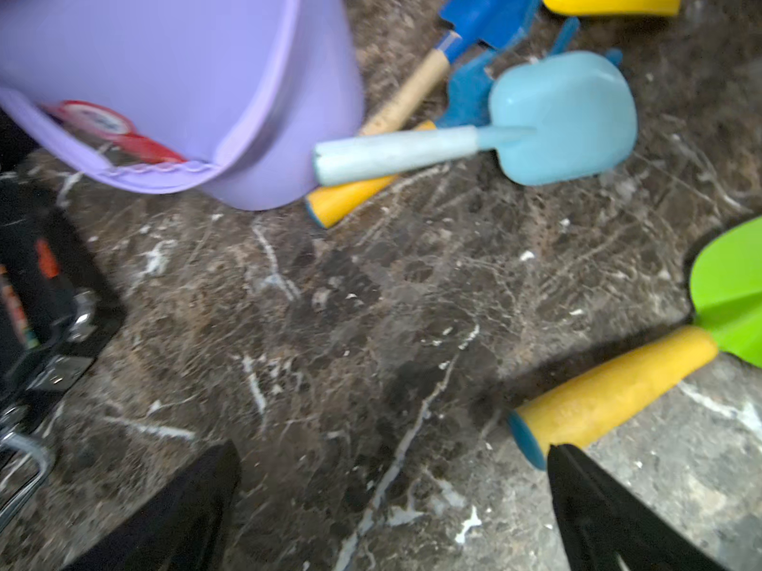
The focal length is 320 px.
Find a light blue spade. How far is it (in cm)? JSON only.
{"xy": [562, 132], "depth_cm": 20.6}
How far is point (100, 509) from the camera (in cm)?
22.1
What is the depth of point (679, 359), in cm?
14.8
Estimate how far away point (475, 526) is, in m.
0.17
